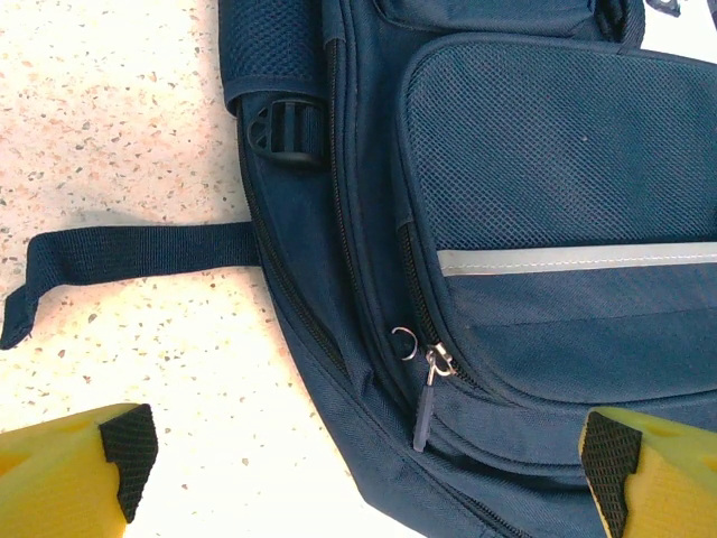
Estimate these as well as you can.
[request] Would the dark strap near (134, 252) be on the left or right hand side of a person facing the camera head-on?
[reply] right
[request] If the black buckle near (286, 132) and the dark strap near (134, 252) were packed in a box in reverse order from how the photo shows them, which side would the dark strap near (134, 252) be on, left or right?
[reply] right
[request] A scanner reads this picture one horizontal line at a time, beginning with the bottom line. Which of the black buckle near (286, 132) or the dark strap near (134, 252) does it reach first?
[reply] the dark strap
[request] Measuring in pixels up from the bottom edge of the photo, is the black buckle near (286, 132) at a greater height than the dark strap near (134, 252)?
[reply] yes
